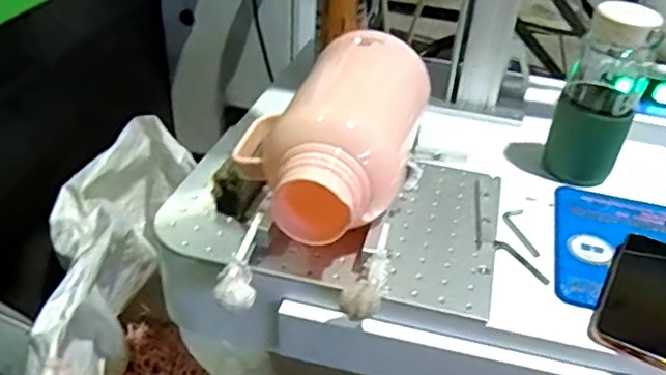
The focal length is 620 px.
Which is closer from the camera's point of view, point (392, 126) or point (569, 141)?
point (392, 126)

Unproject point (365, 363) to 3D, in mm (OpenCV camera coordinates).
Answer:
(32, 170, 585)

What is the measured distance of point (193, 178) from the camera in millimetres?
679

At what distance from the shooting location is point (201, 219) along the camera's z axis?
0.616 meters

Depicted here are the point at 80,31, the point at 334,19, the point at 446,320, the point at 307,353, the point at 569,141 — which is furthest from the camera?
the point at 80,31

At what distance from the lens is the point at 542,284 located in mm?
573

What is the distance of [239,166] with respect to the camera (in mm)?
591

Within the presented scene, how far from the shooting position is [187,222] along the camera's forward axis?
2.002 feet

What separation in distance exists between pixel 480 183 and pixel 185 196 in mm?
324

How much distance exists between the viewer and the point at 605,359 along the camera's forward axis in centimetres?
51.0

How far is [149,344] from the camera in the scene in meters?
1.169

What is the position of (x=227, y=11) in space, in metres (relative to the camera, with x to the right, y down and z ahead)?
(-0.232, -0.386, 1.415)

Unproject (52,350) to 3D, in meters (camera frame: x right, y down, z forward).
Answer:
(-0.324, 0.190, 0.716)

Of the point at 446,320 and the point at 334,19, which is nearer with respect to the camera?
the point at 446,320

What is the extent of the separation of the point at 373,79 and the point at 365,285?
21.2 cm

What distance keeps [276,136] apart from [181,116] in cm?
102.6

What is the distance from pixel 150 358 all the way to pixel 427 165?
2.269 feet

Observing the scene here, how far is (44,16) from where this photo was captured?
33.42 inches

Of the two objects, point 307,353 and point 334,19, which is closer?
point 307,353

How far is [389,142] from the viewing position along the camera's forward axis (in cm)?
57.5

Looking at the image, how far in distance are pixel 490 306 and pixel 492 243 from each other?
0.290 feet

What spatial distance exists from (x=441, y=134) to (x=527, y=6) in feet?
4.713

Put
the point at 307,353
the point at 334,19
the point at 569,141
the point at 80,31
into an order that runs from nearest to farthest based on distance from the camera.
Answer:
1. the point at 307,353
2. the point at 569,141
3. the point at 334,19
4. the point at 80,31
